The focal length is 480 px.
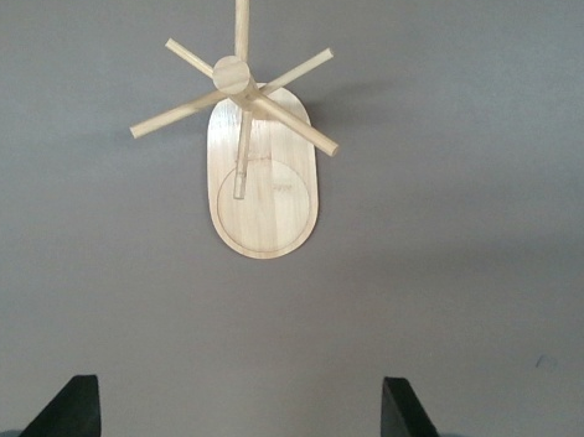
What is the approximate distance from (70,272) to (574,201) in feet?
2.172

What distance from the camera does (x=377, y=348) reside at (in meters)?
0.647

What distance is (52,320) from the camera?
2.084ft

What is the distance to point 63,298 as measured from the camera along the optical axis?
631 mm

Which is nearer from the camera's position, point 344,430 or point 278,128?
point 278,128

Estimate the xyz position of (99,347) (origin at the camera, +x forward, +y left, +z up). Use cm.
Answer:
(64.2, 26.3, -17.6)

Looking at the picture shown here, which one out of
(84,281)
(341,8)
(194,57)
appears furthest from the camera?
(84,281)

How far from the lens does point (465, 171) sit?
616 mm

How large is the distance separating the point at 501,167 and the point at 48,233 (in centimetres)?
59.0

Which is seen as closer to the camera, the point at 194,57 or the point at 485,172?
the point at 194,57

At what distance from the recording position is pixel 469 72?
23.57 inches

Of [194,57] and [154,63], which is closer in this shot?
[194,57]

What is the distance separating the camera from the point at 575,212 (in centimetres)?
62.5

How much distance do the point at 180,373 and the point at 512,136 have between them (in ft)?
1.747

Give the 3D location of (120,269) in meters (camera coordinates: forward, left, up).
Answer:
(0.627, 0.227, -0.067)

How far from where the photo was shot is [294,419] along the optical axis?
0.660m

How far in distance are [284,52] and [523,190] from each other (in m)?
0.347

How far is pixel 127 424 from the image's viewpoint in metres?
0.658

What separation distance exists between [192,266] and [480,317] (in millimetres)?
386

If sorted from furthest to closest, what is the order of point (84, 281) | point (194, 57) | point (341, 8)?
1. point (84, 281)
2. point (341, 8)
3. point (194, 57)

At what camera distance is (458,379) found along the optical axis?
0.655 m

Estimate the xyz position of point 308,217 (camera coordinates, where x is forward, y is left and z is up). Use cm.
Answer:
(61.1, -2.0, 0.1)

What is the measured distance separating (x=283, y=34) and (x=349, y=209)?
0.762 feet
